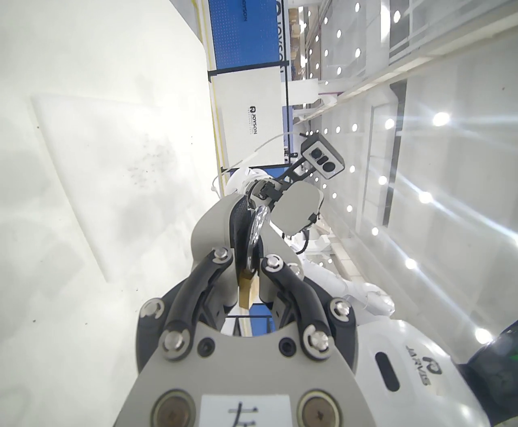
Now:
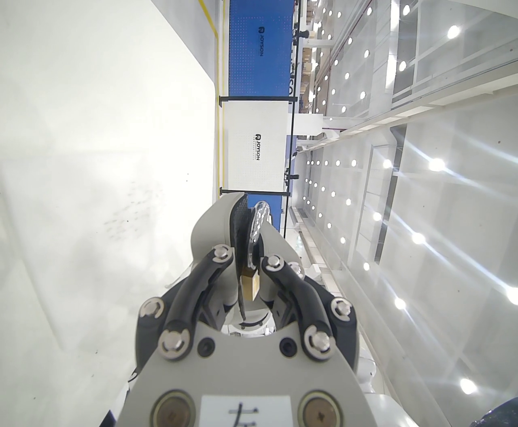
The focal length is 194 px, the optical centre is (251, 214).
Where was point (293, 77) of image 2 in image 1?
[281, 41]
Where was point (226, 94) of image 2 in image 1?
[214, 67]
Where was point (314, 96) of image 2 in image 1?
[306, 60]
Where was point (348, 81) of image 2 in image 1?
[341, 39]
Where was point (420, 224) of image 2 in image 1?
[427, 183]
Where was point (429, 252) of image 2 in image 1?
[438, 210]
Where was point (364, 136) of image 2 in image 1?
[363, 96]
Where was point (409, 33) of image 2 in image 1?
out of view
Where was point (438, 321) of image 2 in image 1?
[450, 276]
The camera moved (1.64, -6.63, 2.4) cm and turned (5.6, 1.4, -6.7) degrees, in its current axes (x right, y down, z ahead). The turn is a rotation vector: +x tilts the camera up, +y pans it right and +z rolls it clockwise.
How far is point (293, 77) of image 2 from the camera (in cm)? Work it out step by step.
Same point in image 1: (281, 41)
Lens distortion: too large to triangulate
Depth by eye ~ 269.6 cm
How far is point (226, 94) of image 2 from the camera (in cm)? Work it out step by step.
Same point in image 1: (214, 67)
Lens distortion: small
Corrected for the turn = (214, 67) rotated by (-5.6, -1.4, 6.7) degrees = (227, 91)
Parallax in y = 91 - 94 = -3 px, too small to triangulate
Depth by eye ~ 286.6 cm
